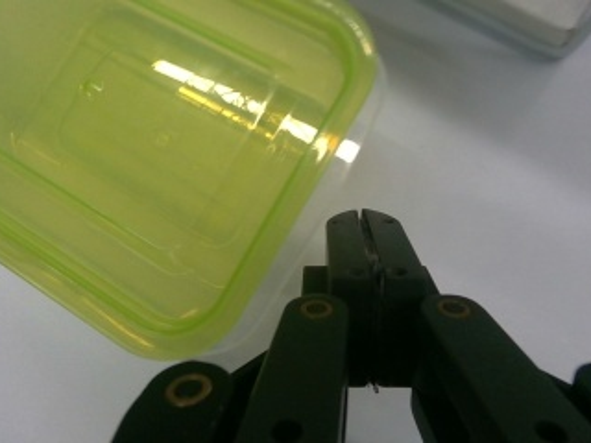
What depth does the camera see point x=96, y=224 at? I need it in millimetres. 171 millimetres
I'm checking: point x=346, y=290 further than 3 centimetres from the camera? yes
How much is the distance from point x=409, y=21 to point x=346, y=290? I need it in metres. 0.131 metres
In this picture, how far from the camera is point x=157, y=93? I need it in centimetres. 17.5 centimetres
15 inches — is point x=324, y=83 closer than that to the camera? yes
